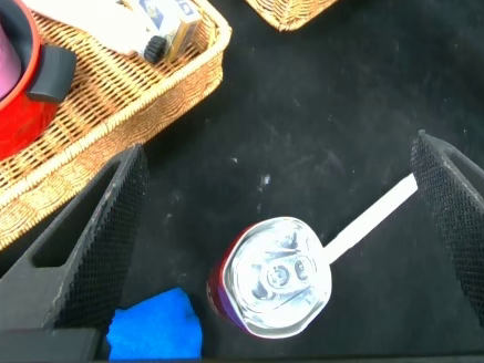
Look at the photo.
How wide is the can at column 270, row 286 where the fingers would close on it? A rough figure will do. Answer in a sentence.
The can at column 270, row 286 is approximately 2 inches in width.

Please tell me the depth of the can at column 270, row 286 as seen from the camera. A rough figure will do. Answer in a sentence.
The camera is separated from the can at column 270, row 286 by 6 inches.

